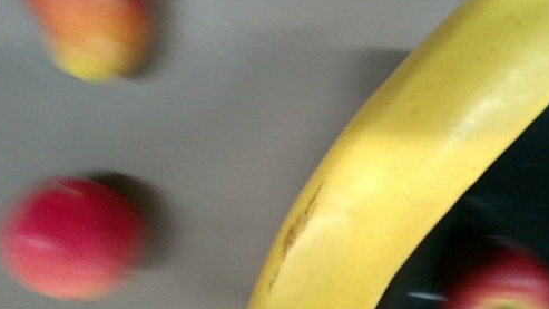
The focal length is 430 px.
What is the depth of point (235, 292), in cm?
34.3
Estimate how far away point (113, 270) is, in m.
0.288
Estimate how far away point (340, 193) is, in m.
0.105
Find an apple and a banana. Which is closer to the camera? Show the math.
Apple: pixel (71, 235), depth ≈ 26.2 cm
Banana: pixel (499, 59), depth ≈ 9.5 cm
Compare the depths: 9.5 < 26.2
Answer: banana
